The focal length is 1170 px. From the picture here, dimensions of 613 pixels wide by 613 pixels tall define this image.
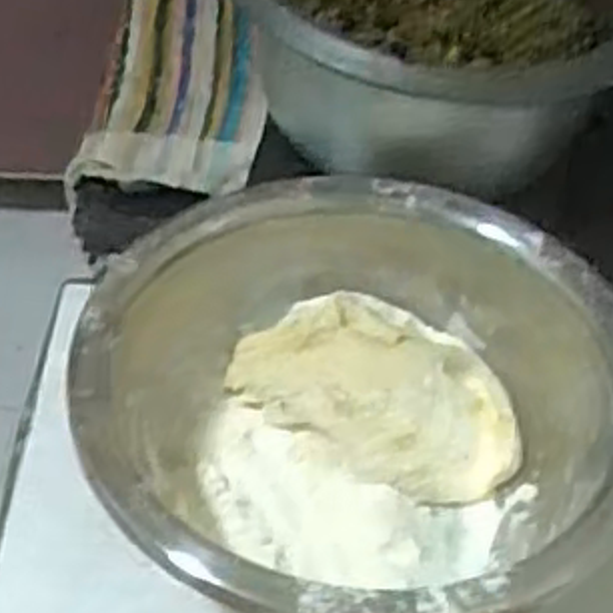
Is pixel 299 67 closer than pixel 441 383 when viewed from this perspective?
No

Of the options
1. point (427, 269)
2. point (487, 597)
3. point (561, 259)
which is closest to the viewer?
point (487, 597)

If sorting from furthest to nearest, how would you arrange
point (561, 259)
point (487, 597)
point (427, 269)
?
1. point (427, 269)
2. point (561, 259)
3. point (487, 597)

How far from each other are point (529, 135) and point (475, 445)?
172 millimetres

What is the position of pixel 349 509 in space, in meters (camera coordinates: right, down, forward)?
(0.022, 0.106, 0.605)

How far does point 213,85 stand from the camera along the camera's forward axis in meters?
0.77

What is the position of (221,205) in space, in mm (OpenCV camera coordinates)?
(-46, -54, 632)

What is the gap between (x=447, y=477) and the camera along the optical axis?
61.5cm

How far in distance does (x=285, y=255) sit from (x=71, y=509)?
0.18 metres

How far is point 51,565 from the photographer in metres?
0.58

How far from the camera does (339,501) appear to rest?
2.000 ft

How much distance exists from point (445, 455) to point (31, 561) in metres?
0.22

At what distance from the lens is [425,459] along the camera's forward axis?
2.016 feet

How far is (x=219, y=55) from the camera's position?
2.539ft

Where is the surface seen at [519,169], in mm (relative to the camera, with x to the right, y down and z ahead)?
(127, -82, 713)

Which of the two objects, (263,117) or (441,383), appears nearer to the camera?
(441,383)

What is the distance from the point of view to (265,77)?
732mm

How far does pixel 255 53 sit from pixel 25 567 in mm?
339

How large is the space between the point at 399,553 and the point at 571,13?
0.35 meters

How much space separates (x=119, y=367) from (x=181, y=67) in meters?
0.29

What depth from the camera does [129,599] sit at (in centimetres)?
56.9

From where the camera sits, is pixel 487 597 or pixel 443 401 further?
pixel 443 401

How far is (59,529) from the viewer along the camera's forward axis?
0.60m
